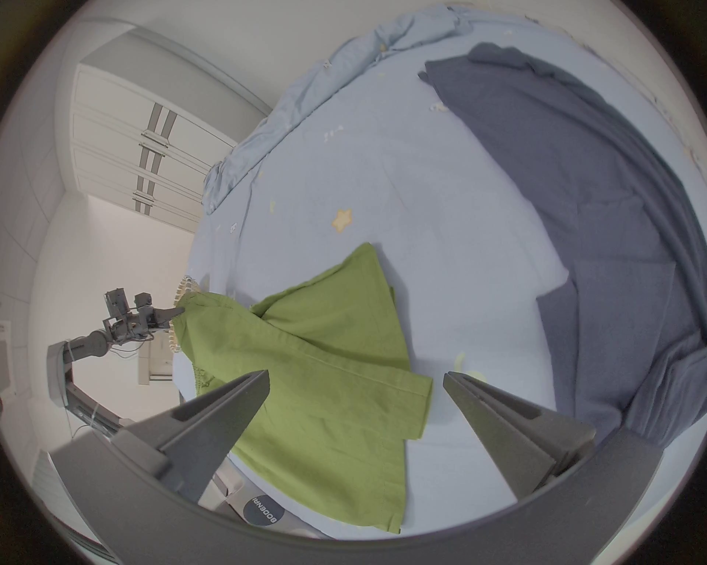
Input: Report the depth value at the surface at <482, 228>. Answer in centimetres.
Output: 14.4cm
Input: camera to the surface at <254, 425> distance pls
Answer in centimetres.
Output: 24.0cm
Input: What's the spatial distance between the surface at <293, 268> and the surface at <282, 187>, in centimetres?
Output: 22.0cm
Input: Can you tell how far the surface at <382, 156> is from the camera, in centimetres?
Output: 23.3cm
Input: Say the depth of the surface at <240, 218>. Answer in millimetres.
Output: 491mm
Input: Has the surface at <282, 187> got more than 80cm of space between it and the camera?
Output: nope
